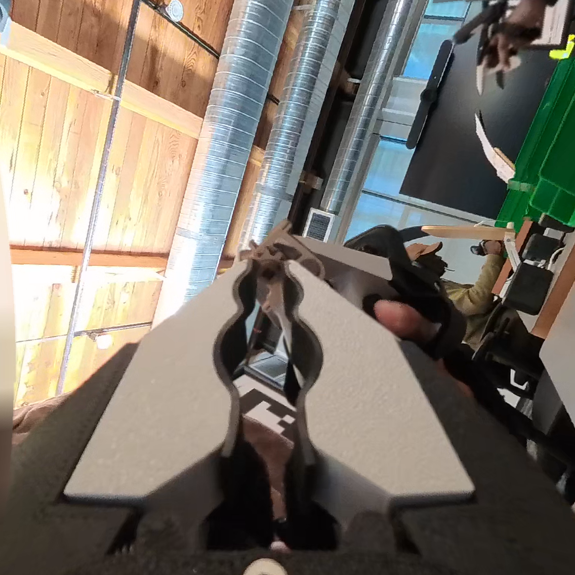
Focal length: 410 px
distance from camera to the point at (441, 189)?
=> Estimated at 3.81 m.
Is distance camera to the point at (202, 141) smaller than 1.8 m? (Y/N)
=> N
Distance between the point at (540, 109) and the point at (441, 189) please
=> Looks like 2.96 m.
